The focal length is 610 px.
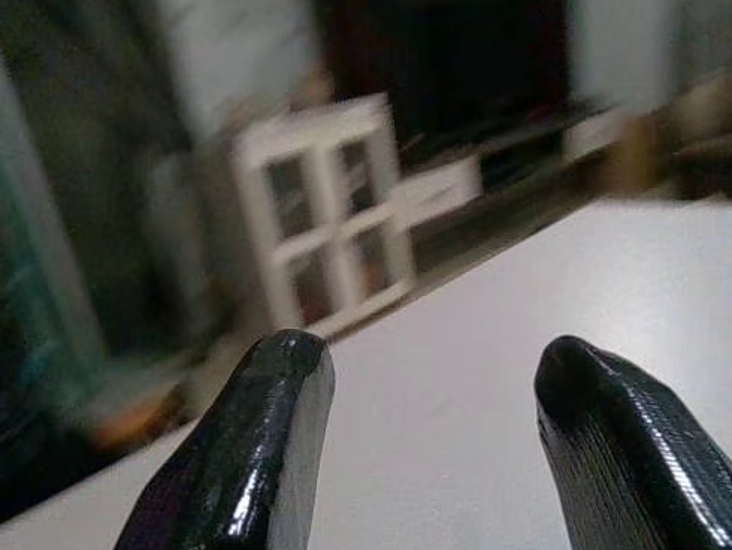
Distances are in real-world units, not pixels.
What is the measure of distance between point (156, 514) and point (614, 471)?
0.170ft

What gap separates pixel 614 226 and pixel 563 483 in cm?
89.1

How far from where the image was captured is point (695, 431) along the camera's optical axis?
2.61 inches

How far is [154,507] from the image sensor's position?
0.063 metres

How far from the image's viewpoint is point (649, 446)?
0.066m

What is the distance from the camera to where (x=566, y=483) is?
0.093m

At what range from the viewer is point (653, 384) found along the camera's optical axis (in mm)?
74

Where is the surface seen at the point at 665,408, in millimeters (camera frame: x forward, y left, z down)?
(69, -35, 16)

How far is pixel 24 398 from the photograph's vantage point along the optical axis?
71.8 cm

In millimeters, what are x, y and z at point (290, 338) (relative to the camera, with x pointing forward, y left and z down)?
(91, 11, 10)

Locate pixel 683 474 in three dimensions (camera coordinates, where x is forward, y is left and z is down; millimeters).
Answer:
(62, -34, 21)

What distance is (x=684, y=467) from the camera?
0.063 metres

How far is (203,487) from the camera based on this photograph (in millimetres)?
62

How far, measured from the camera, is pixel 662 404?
0.070m
